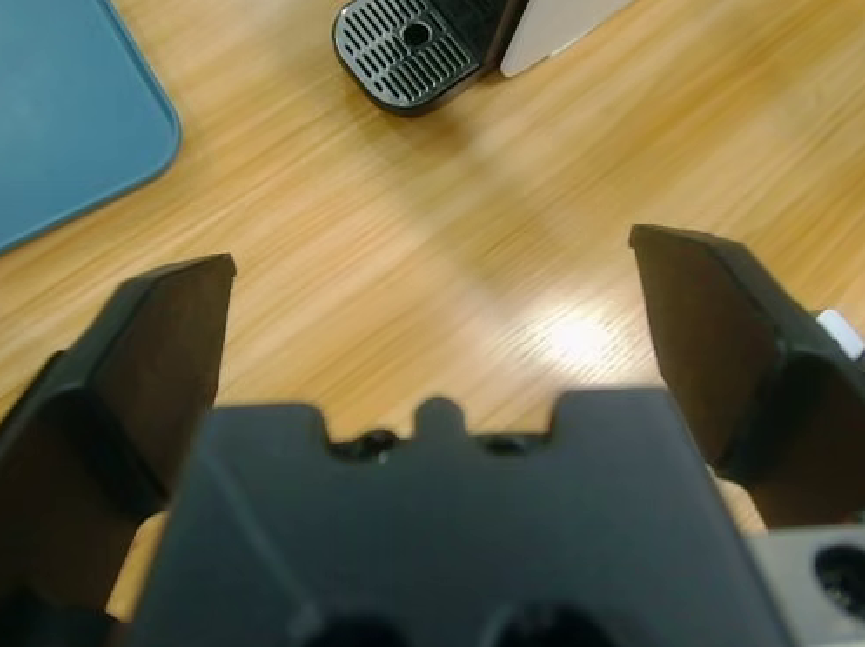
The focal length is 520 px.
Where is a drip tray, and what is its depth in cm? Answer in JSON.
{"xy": [399, 47], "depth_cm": 34.2}
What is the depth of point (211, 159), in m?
0.334
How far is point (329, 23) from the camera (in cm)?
36.0
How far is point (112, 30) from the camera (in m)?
0.336
